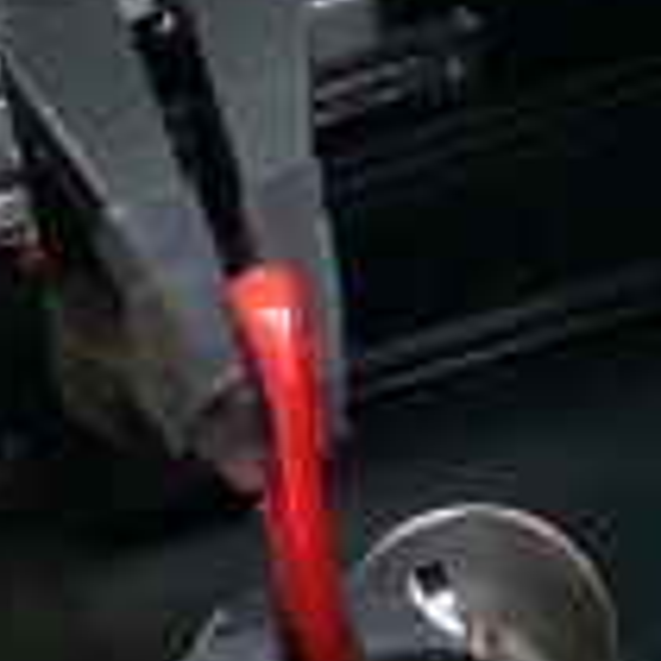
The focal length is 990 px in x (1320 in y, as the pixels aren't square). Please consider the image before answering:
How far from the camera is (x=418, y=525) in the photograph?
0.440m

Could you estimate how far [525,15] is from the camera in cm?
67.4

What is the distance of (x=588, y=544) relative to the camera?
482 millimetres

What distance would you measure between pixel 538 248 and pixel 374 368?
0.125m

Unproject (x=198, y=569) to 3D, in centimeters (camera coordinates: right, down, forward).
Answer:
(-7.2, 9.7, 52.8)

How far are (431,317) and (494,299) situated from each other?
3.7 cm

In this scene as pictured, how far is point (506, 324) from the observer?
565mm

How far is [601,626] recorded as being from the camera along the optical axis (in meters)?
0.407

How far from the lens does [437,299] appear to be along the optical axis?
1.999 ft

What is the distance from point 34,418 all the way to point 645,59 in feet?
1.433

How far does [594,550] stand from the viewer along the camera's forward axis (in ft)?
1.573

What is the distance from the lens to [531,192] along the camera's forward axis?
65.9 cm

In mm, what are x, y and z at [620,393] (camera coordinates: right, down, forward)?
(155, 26, 541)

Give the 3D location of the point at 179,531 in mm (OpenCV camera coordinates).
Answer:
(-85, 85, 548)

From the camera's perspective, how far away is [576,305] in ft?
1.848

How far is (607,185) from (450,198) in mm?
99
